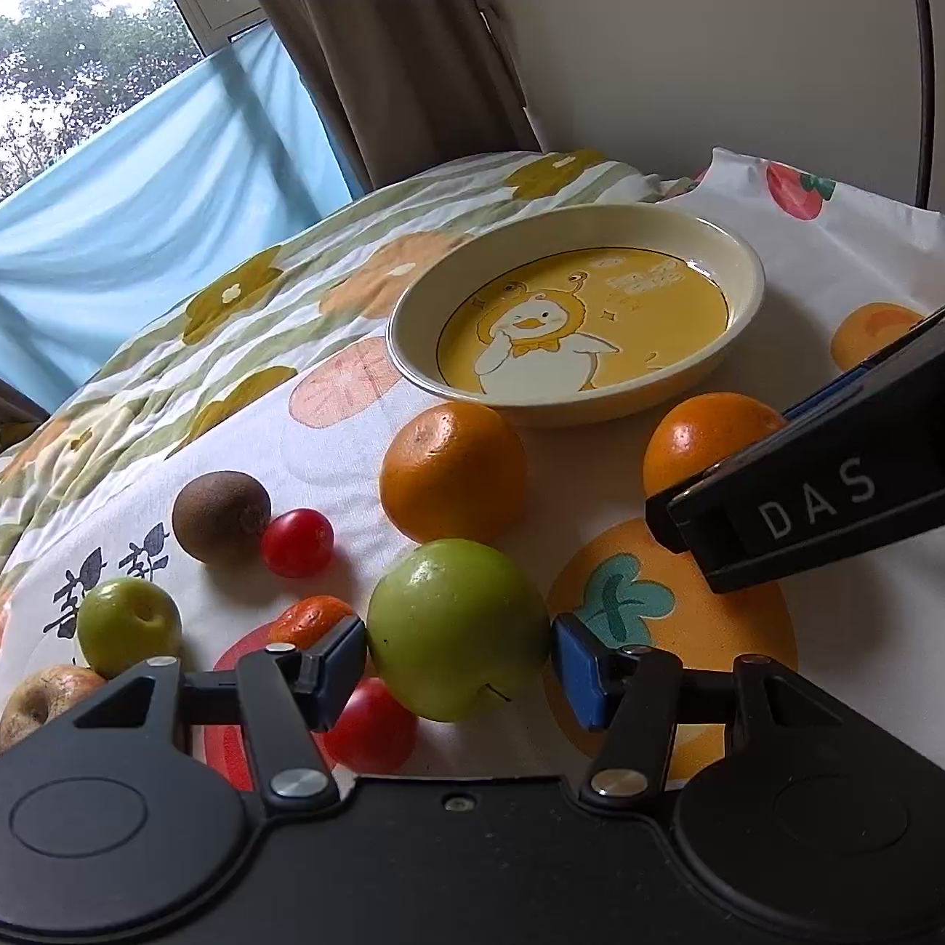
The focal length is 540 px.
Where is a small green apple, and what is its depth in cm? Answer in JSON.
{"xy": [128, 624], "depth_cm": 20.3}
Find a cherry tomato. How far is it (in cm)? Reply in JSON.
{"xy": [296, 542], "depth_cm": 22.3}
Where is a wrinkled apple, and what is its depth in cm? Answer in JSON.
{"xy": [44, 702], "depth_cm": 16.6}
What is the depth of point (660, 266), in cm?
28.2
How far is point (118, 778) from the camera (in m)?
0.05
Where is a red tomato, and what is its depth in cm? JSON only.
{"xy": [371, 735], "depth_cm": 15.6}
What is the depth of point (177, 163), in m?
1.12
